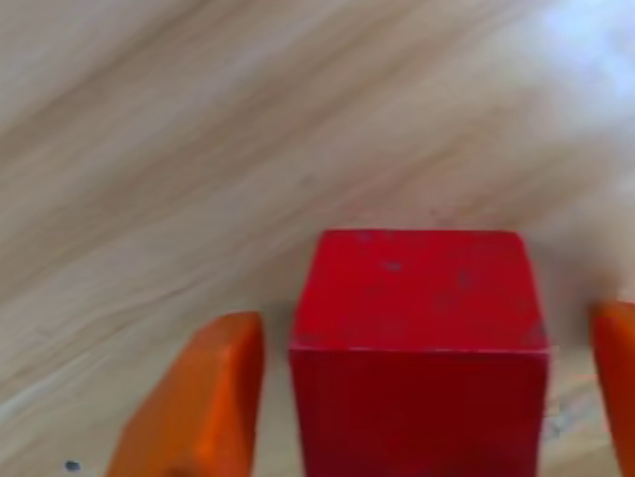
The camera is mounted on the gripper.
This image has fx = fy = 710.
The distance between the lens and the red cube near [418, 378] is 11.0 centimetres.
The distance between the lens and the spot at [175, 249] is 14.8 centimetres.
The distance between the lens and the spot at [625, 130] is 12.4 centimetres.
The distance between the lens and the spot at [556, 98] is 12.3 centimetres.
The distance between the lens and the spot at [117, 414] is 17.1 centimetres.
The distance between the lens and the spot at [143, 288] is 15.4 centimetres.
